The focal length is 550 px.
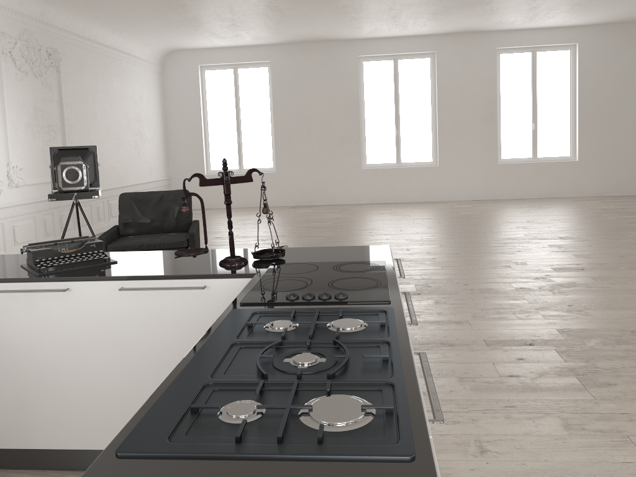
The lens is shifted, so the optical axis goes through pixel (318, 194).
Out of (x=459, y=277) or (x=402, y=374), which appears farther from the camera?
(x=459, y=277)

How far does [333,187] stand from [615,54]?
22.9ft

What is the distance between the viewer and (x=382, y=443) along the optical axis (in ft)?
3.13

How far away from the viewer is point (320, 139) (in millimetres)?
12989

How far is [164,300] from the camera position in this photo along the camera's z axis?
2352 mm

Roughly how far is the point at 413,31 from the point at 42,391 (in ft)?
36.3

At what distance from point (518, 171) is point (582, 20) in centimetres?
345

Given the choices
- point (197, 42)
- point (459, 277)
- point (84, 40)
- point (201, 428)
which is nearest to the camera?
point (201, 428)

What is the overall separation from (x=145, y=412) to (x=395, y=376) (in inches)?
21.0

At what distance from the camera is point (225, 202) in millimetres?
2491

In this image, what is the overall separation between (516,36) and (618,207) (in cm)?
443

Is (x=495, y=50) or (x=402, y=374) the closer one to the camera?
(x=402, y=374)

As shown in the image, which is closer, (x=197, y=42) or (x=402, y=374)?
(x=402, y=374)

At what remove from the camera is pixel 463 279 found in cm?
557

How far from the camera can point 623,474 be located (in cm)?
228

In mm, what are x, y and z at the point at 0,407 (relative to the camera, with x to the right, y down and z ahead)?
(-1426, 956, 2470)

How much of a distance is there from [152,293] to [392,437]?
5.31 feet

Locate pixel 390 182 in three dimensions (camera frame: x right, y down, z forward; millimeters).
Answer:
(1704, -275, 12932)

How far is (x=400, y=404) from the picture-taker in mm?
1087

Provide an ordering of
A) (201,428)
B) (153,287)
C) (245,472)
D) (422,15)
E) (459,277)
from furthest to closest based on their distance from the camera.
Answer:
(422,15) > (459,277) > (153,287) > (201,428) > (245,472)

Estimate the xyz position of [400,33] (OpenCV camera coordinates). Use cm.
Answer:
(183, -358, 1224)

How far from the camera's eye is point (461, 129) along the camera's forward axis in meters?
12.7

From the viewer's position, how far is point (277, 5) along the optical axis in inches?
368
